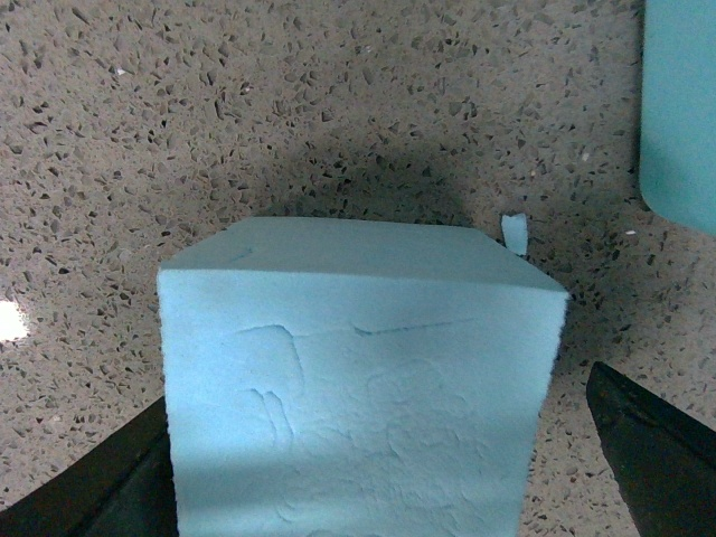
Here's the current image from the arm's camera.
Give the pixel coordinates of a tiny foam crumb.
[516, 232]
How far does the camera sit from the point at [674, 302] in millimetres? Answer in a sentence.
The distance from the camera to the point at [674, 302] comes out to 121 mm.
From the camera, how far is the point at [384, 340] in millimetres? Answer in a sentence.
From where the picture was taken, the point at [384, 340] is about 63 mm away.
